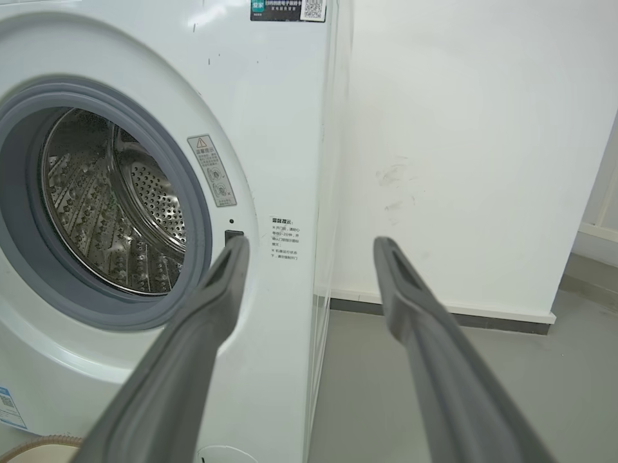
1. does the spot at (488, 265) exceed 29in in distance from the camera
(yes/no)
Yes
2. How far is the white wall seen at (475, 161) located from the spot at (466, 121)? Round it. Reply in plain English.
The vector from the white wall seen at (475, 161) to the spot at (466, 121) has a length of 4in.
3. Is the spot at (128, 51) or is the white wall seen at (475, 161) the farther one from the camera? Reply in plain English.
Between the spot at (128, 51) and the white wall seen at (475, 161), the more distant from the lens is the white wall seen at (475, 161).
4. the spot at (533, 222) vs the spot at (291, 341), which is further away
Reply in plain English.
Depth comparison of the spot at (533, 222) and the spot at (291, 341): the farther is the spot at (533, 222).
